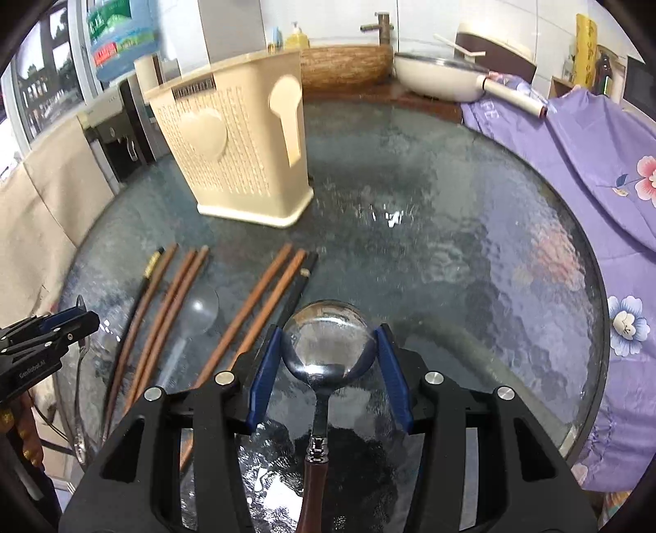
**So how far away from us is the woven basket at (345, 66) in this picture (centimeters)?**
Roughly 53.6 centimeters

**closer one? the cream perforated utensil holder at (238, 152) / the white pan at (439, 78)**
The cream perforated utensil holder

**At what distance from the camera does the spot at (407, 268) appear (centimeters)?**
Roughly 19.6 centimeters

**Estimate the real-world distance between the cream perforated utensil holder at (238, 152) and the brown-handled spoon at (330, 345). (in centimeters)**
Roughly 16.6 centimeters

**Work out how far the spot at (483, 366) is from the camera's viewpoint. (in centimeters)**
Roughly 13.8 centimeters

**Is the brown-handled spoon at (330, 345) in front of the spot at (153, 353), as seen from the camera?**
Yes

